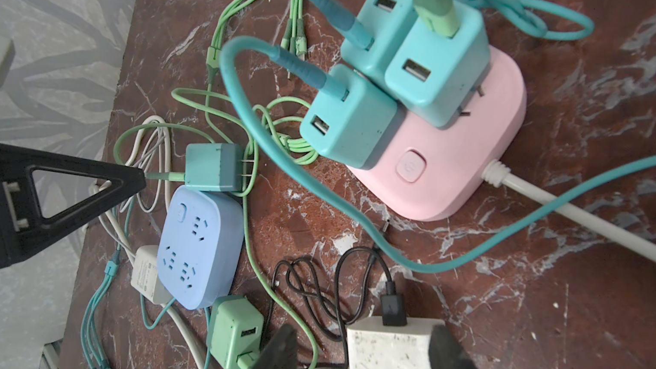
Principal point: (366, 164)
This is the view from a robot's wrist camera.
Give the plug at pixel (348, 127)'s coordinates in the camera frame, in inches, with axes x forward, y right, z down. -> (5.5, -0.2, -0.8)
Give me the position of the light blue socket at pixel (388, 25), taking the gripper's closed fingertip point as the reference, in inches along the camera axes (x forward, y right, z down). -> (1.3, 0.5, -4.4)
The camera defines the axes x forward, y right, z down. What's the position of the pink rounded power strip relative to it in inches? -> (6.3, 1.4, 0.1)
